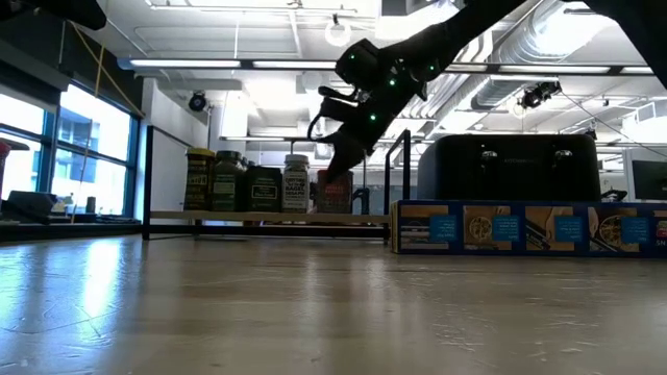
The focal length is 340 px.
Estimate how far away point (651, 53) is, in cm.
41.9
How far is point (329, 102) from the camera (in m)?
0.523
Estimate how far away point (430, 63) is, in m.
0.496
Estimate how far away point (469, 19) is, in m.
0.489
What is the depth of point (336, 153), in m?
0.561
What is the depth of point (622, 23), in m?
0.443
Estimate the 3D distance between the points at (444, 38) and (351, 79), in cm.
15.4
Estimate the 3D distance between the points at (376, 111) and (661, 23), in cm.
35.2
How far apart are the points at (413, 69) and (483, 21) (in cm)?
11.4
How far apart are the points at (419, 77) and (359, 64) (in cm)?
9.8
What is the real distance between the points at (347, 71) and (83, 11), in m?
0.373
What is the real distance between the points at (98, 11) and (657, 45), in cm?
58.5
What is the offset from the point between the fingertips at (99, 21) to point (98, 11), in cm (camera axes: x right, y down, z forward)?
0.2, -0.5, -0.4
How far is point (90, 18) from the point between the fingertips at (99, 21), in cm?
0.9
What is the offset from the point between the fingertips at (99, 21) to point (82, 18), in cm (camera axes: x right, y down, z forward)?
-0.9, 0.1, -0.6
